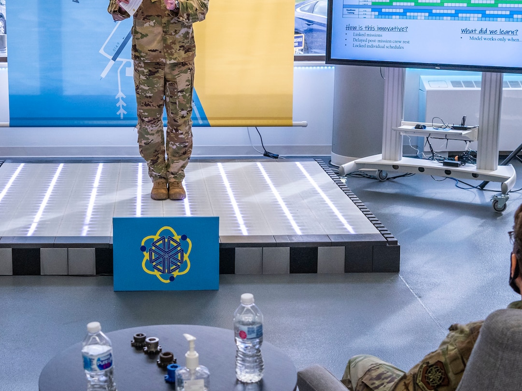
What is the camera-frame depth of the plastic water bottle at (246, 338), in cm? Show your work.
Edge pixels: (247, 293), (248, 382)
Real size across the view ≈ 22.7 cm
Size in the image = √((248 − 247)² + (382 − 293)²) = 89 px
Focal length ≈ 840 px
Distance = focal length × real size ÷ size in the image = 840 × 22.7 ÷ 89 = 214.2 cm
